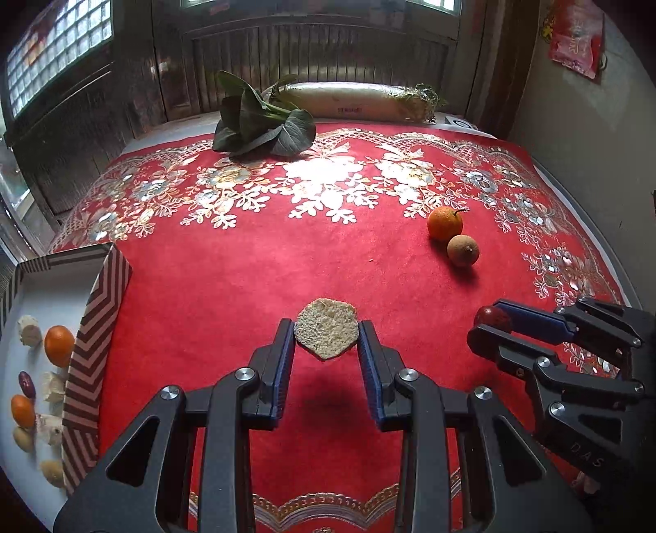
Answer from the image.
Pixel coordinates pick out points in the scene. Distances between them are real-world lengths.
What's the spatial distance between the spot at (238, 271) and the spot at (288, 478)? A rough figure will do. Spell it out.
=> fourteen centimetres
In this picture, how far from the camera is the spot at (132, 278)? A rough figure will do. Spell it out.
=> seventeen centimetres
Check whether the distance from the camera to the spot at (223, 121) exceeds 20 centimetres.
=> yep
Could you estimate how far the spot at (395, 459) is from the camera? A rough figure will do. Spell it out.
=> eleven centimetres
